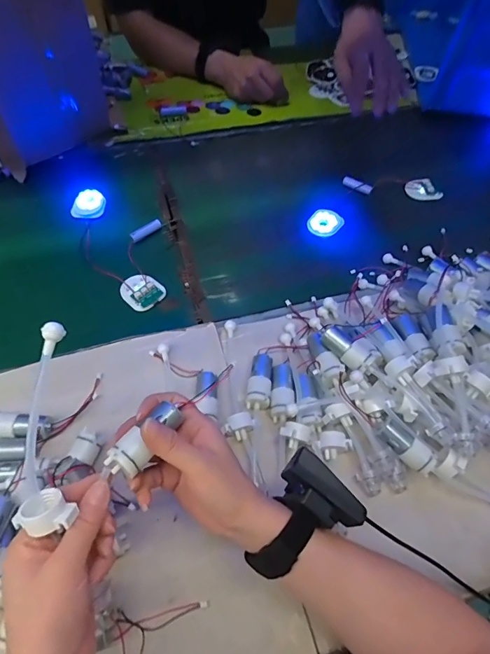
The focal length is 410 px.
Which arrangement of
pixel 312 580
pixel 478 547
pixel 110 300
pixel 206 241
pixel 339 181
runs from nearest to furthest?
pixel 312 580, pixel 478 547, pixel 110 300, pixel 206 241, pixel 339 181

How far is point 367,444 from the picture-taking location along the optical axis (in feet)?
1.37

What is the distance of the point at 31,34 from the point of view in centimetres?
56.3

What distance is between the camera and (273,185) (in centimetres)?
68.3

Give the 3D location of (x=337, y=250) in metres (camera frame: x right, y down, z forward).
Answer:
(0.137, -0.114, 0.612)

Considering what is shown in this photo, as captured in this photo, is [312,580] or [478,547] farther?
[478,547]

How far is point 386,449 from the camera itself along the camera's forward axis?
0.40 m

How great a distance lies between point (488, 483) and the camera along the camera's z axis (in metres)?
0.42

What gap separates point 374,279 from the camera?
1.853 feet

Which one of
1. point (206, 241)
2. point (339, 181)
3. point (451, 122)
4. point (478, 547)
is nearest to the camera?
point (478, 547)

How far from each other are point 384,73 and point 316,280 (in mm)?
286

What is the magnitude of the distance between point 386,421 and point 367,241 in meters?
0.30

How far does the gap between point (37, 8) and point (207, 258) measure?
395 mm

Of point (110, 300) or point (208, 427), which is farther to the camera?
point (110, 300)

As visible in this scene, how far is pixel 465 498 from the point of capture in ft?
1.35

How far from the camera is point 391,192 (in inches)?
26.02

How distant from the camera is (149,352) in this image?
48.8 cm

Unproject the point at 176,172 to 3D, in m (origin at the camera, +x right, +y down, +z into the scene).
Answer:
(-0.115, -0.261, 0.696)

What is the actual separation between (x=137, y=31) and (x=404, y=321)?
86.5cm

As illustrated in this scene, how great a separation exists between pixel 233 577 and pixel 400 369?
0.849 ft

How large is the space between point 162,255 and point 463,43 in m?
0.65

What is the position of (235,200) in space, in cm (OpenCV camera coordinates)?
(-1.5, -20.6, 67.2)

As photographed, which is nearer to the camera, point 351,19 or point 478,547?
point 478,547
